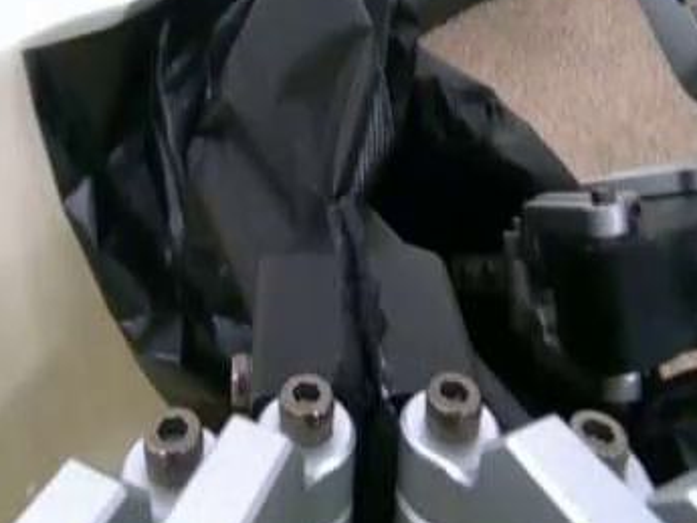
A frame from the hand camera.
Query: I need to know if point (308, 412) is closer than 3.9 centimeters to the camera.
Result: nope
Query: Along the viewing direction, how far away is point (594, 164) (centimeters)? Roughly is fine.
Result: 59 centimeters
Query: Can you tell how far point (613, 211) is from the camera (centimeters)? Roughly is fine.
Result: 17 centimeters
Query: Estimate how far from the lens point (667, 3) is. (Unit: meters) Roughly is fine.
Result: 0.17 meters
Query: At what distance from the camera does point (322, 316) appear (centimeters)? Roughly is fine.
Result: 11 centimeters
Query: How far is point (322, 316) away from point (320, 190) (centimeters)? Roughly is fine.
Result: 3 centimeters
